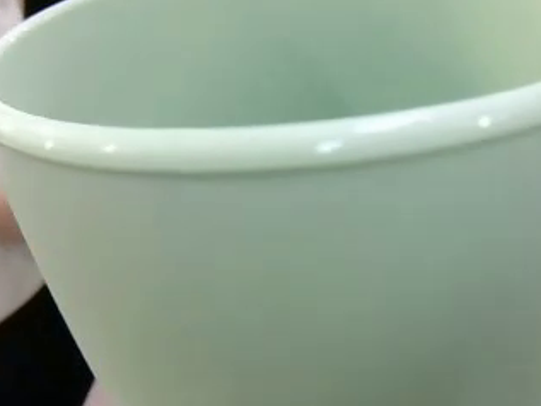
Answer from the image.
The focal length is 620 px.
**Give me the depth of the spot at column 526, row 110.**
Close to 45 millimetres.

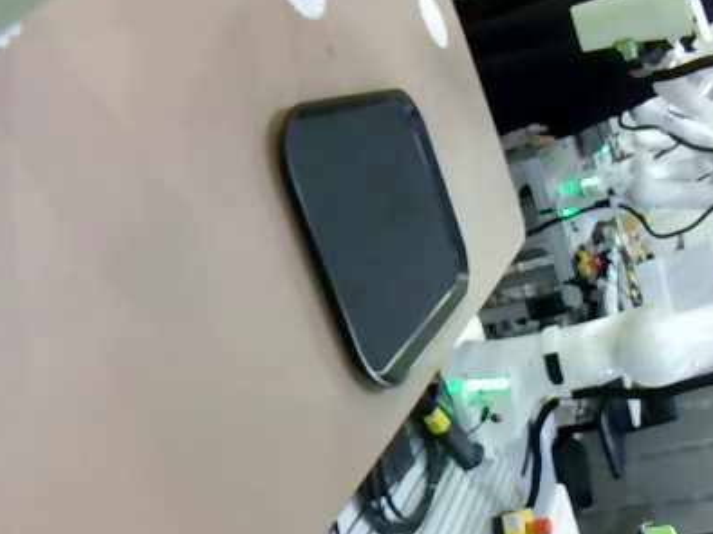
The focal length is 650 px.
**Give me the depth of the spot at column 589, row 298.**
Close to 2631 millimetres.

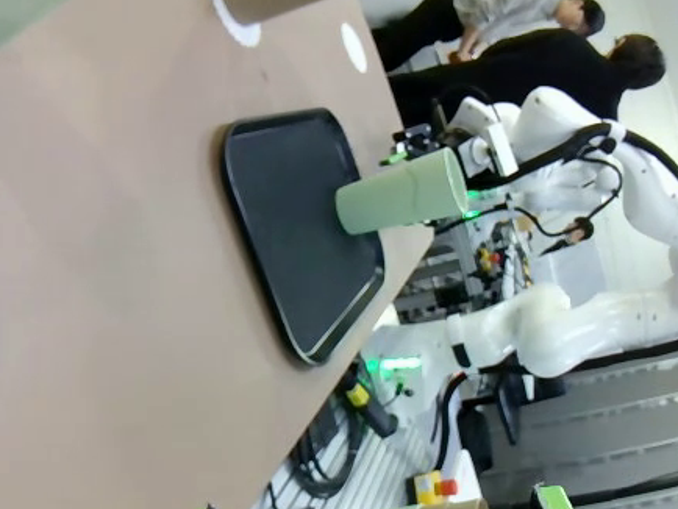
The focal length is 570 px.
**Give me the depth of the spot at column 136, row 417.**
Close to 356 millimetres.

